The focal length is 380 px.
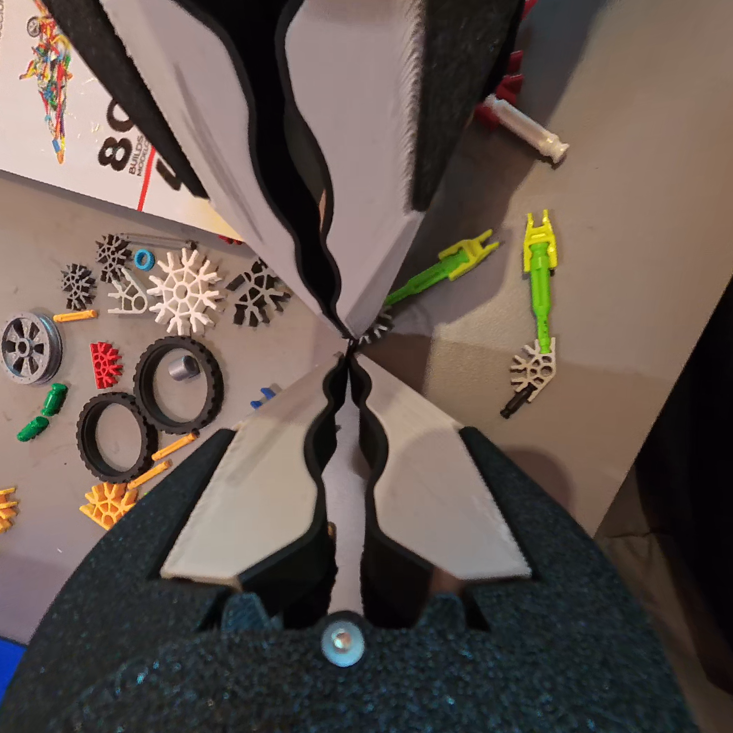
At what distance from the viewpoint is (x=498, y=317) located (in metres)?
0.14

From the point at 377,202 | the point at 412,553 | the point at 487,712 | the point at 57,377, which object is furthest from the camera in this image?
the point at 57,377

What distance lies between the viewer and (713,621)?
19.6 cm

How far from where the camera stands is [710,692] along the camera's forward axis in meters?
0.19

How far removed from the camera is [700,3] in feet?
0.43

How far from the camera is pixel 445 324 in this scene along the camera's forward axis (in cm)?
14.7

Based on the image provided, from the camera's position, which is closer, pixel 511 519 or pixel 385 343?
pixel 511 519

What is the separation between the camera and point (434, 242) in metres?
0.15

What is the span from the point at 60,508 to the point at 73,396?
0.06m

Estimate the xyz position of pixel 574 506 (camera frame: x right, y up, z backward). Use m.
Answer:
(0.073, -0.050, -0.134)

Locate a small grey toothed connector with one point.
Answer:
[380,325]

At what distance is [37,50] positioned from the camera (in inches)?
7.52

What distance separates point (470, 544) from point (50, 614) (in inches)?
2.70

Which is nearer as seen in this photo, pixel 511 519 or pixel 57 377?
pixel 511 519

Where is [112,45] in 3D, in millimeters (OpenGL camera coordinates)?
(-52, 65, -81)

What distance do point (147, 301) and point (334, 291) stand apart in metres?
0.10

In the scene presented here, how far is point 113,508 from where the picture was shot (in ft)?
0.58

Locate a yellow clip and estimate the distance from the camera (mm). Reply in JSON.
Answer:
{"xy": [469, 251], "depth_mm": 142}

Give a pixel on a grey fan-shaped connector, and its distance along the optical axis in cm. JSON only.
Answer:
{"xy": [533, 371], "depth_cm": 13.9}

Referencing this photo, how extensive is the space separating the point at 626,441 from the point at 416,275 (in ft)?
0.30

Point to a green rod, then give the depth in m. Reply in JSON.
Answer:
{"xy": [417, 280], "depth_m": 0.145}
